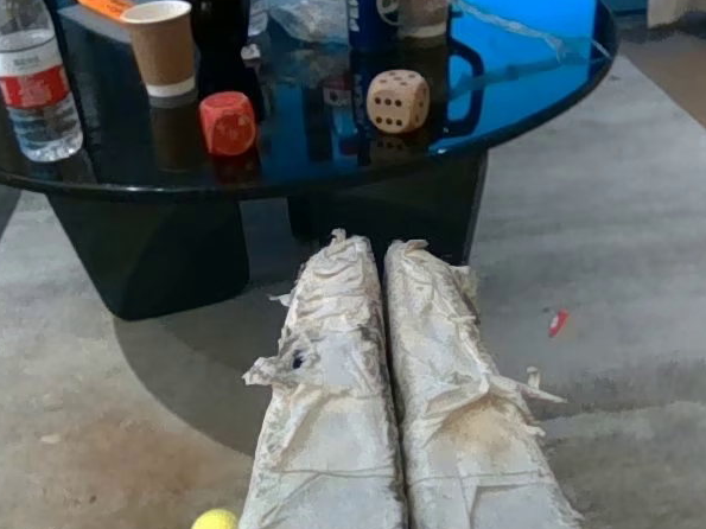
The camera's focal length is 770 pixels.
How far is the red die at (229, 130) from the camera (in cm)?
74.6
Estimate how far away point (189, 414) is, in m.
1.099
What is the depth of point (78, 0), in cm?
127.3
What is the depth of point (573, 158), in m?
1.610
